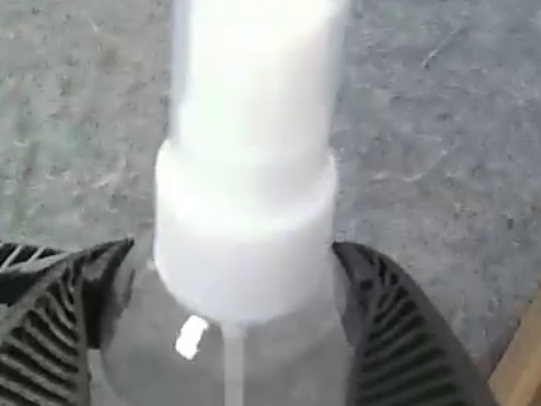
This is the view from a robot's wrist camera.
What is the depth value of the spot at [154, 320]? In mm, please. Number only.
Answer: 112
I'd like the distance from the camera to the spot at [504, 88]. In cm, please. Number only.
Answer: 38.1
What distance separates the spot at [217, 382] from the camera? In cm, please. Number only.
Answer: 11.2
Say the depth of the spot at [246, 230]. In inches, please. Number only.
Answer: 3.7
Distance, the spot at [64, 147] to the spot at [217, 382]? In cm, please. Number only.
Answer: 25.0
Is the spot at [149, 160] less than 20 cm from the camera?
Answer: Nope
